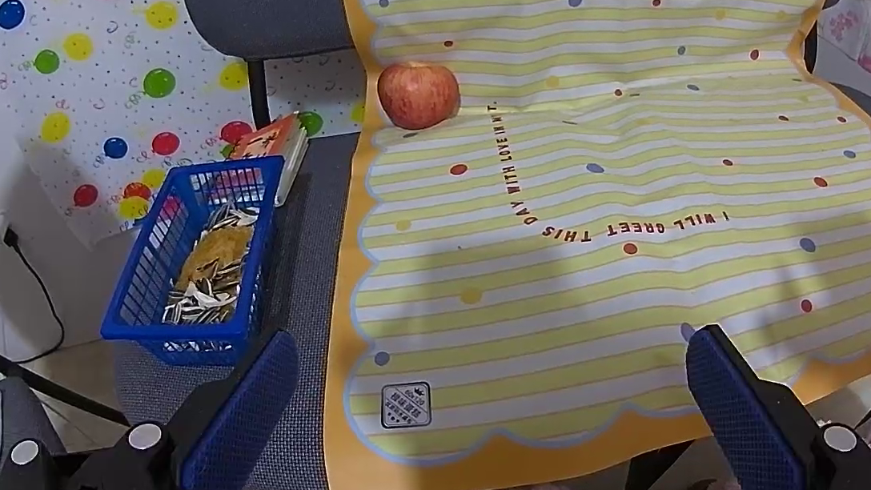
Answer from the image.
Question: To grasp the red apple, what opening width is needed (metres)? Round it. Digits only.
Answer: 0.08

